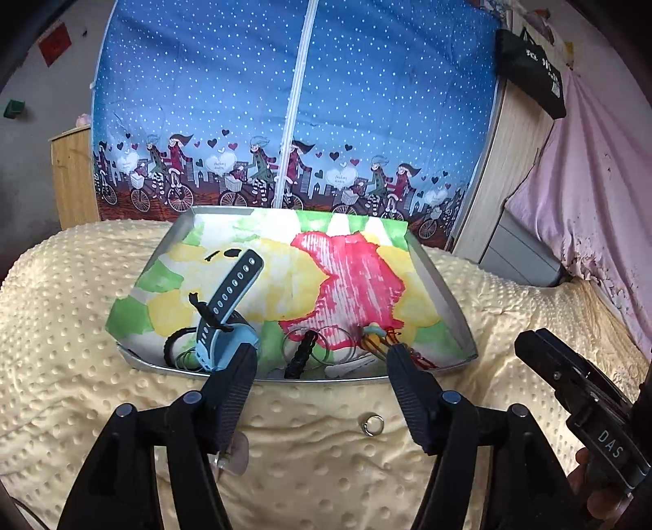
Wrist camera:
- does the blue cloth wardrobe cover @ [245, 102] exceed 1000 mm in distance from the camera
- Nope.
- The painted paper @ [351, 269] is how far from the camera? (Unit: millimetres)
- 338 mm.
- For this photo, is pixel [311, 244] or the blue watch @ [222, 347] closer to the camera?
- The blue watch @ [222, 347].
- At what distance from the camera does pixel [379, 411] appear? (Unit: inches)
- 8.0 in.
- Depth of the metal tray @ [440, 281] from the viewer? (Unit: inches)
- 12.1 in.
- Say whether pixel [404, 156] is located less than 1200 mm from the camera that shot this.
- Yep.
